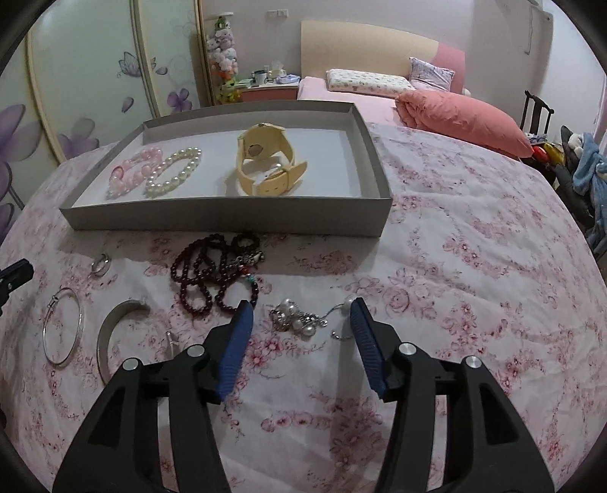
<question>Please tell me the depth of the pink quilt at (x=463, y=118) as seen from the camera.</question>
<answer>29.2 inches</answer>
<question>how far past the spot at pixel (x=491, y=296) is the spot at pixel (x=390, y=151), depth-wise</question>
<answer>4.5 inches</answer>
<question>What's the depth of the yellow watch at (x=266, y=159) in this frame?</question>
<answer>8.7 inches</answer>
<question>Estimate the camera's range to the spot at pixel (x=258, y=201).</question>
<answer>5.4 inches</answer>
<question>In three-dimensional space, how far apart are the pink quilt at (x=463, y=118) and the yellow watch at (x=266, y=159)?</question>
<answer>40.6 inches</answer>
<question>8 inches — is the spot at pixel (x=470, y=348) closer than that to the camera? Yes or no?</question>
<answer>yes</answer>
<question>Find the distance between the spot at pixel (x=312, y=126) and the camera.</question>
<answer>10.8 inches</answer>
